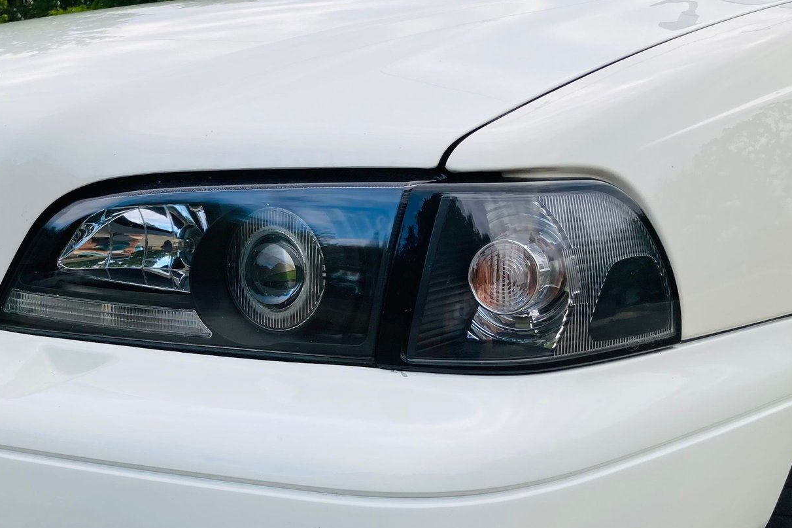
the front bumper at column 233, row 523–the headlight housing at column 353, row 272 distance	0.25 m
